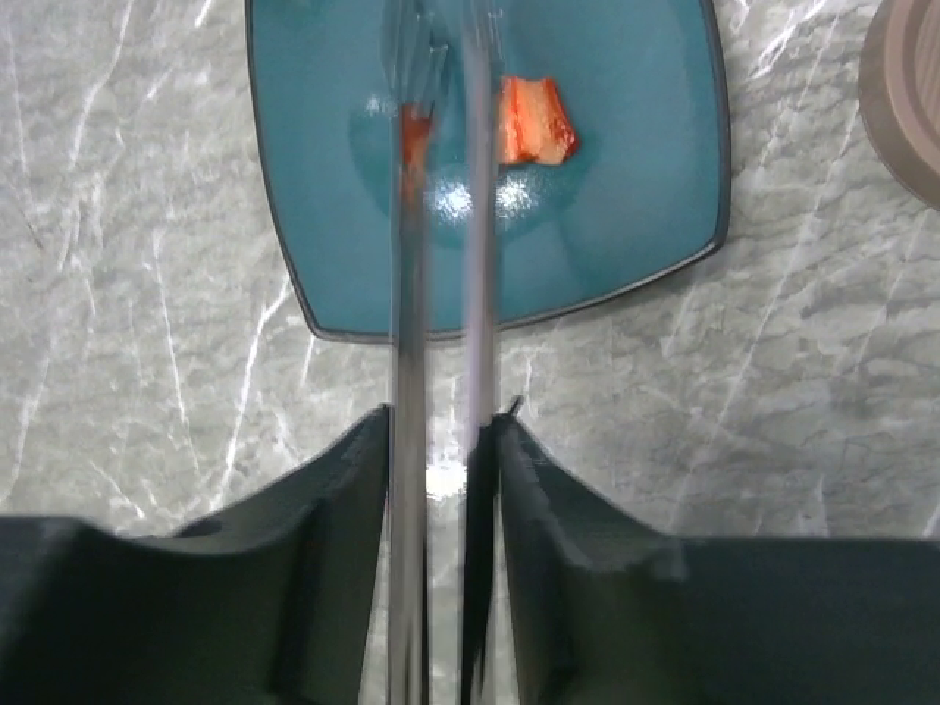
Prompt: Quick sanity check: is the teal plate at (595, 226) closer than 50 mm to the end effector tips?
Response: no

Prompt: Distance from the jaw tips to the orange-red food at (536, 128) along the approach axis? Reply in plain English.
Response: Along the tool axis, the orange-red food at (536, 128) sits beyond the tool tip by 12.7 cm.

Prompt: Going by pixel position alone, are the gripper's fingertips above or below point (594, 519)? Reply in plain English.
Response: In the image, the gripper's fingertips are above point (594, 519).

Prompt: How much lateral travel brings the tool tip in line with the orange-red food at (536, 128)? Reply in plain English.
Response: The TCP must translate sideways to align with the orange-red food at (536, 128), by 3.1 cm right.

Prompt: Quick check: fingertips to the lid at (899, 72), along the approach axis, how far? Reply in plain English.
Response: The approach depth from the fingertips to the lid at (899, 72) is about 11.3 cm.

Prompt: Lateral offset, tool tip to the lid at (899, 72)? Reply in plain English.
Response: The lateral move that lines the hand up with the lid at (899, 72) is 14.7 cm right.

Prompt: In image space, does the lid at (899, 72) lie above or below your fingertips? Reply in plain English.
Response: In the photo, the lid at (899, 72) is above the fingertips.

